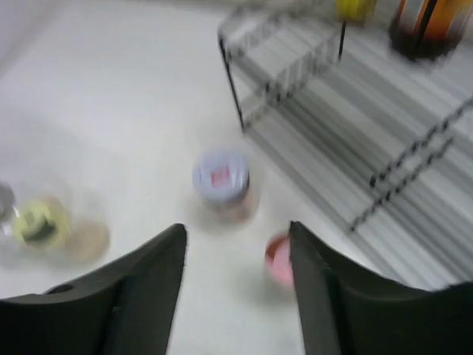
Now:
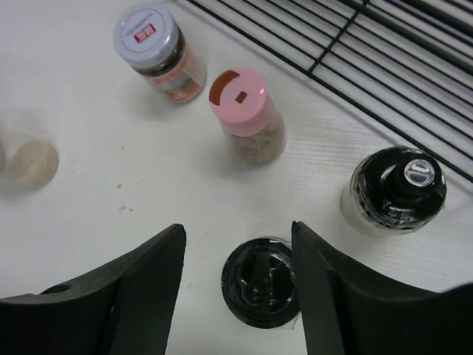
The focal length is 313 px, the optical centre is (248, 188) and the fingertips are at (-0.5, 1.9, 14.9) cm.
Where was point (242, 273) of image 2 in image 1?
out of view
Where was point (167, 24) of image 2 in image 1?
[240, 171]
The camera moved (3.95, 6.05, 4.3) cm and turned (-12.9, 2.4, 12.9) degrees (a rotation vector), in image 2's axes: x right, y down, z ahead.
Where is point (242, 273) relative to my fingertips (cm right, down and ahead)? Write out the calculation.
Match in image 1: out of view, so can't triangulate
Depth ≈ 21.0 cm
Right of the camera = (x - centre x) * depth / focal length = (242 - 248) * 21.0 / 313 = -0.4 cm
Down from the camera = (y - centre y) * depth / focal length = (273 - 188) * 21.0 / 313 = 5.7 cm
Offset = (right, down, depth) - fingertips = (-0.4, 5.7, 21.0) - (-0.5, 1.9, 14.9) = (0.1, 3.8, 6.1) cm
Between the fingers? no
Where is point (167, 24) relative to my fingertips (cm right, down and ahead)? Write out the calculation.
Match in image 1: (240, 171)
Lens distortion: small
Corrected for the turn = (240, 171) rotated by (12.9, -2.4, -12.9) degrees = (214, 103)
Disparity in y = 103 - 24 = 79 px
Pixels from centre = 103 - 188 = -85 px
Depth = (focal length * move down - pixels from centre * move ahead) / disparity = (313 * 6.05 - (-85) * 4.3) / 79 = (1893.65 - (-365.5)) / 79 = 2259.15 / 79 = 28.6 cm
Right of the camera ≈ -7.6 cm
Down from the camera ≈ -15.1 cm
Offset = (right, down, depth) - fingertips = (-7.6, -15.1, 28.6) - (-0.5, 1.9, 14.9) = (-7.1, -17.0, 13.7) cm
Between the fingers? no
